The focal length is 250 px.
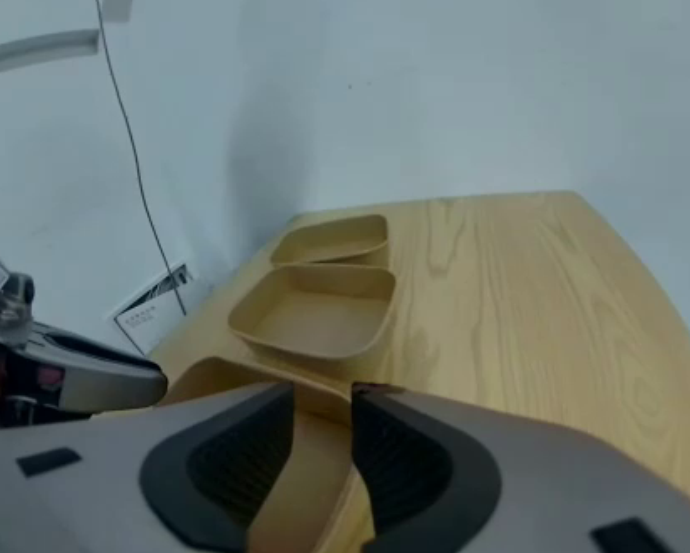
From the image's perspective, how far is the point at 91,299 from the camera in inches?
19.24

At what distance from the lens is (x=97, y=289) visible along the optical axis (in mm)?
504

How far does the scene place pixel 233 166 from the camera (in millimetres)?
587

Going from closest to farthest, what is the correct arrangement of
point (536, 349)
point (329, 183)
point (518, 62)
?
point (536, 349)
point (518, 62)
point (329, 183)

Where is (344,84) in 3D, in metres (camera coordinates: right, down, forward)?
(0.005, -0.354, 0.396)

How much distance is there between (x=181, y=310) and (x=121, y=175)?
43.4 cm

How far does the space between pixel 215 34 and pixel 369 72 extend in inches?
15.07

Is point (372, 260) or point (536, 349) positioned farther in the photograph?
point (372, 260)

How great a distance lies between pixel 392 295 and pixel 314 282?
10.0 centimetres

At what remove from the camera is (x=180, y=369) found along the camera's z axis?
0.850 feet

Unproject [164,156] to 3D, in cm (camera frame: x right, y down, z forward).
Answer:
(-57.0, -37.9, 63.7)

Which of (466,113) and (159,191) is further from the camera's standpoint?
(159,191)

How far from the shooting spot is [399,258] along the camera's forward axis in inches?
13.32

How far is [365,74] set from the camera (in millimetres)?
374

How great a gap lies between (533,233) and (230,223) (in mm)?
744

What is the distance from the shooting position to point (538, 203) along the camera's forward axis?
35.9 centimetres

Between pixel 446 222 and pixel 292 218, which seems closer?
pixel 446 222

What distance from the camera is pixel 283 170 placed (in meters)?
0.548

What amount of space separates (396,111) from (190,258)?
2.465ft

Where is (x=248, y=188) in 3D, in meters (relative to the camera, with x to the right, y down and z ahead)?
(-0.253, -0.232, 0.612)

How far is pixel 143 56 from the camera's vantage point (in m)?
0.441

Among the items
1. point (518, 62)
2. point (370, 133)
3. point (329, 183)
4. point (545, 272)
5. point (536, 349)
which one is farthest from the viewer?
point (329, 183)

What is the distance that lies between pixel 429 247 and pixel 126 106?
889mm
